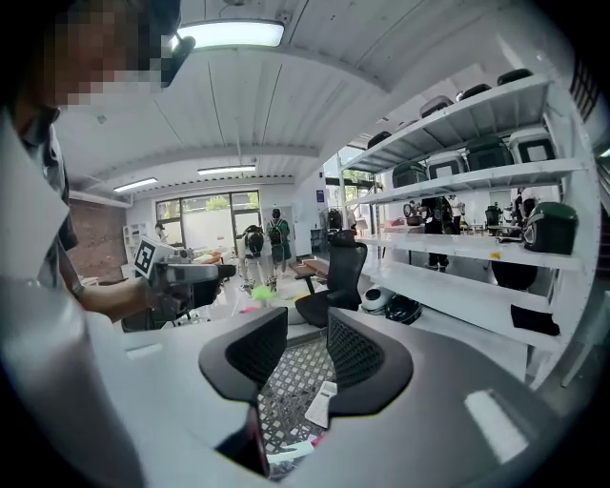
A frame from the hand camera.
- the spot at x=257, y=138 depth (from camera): 2.26 m.
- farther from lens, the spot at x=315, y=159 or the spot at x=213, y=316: The spot at x=315, y=159.
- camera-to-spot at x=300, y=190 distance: 4.92 m.
